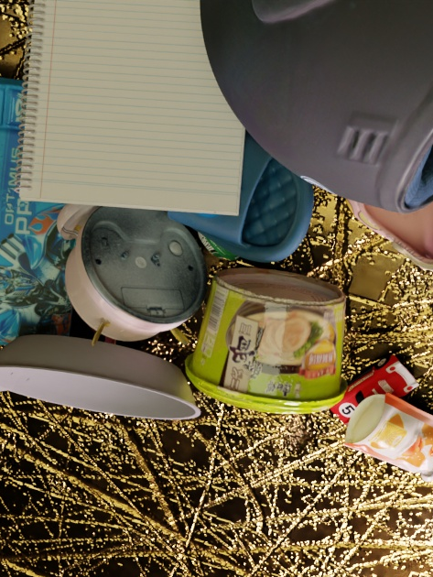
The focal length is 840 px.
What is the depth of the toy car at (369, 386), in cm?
81.7
